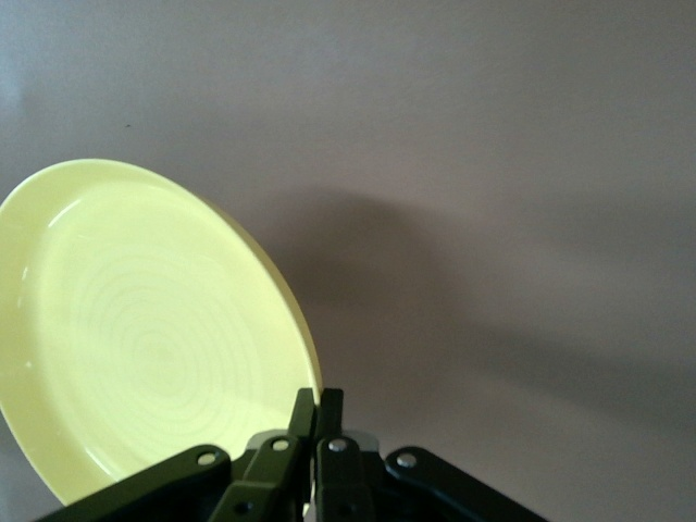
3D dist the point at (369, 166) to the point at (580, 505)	26.3 centimetres
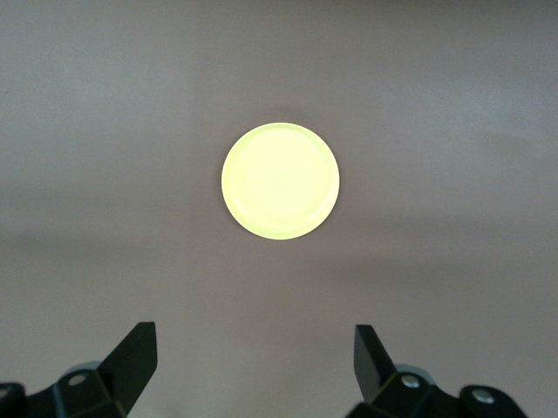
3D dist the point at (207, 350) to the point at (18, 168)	43.2 centimetres
